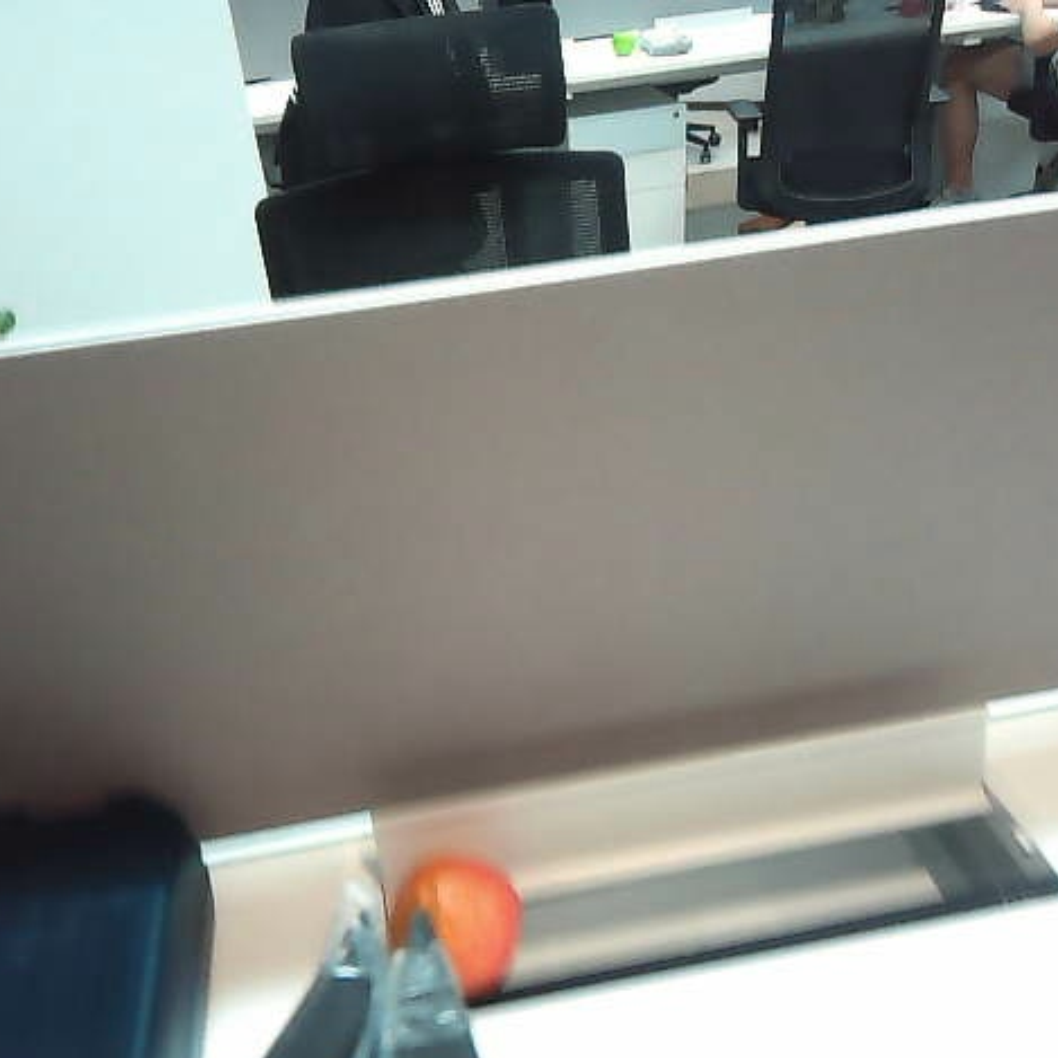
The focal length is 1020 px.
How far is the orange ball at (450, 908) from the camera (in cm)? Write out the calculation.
Real size ≈ 7.1 cm
Edges: (404, 876), (515, 953)
Size in the image = √((515 − 404)² + (953 − 876)²) = 135 px
Depth = focal length × real size / size in the image = 1020 × 7.1 / 135 = 53.6 cm
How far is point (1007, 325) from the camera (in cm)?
50.2
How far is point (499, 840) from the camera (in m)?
0.594
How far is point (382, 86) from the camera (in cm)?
119.1
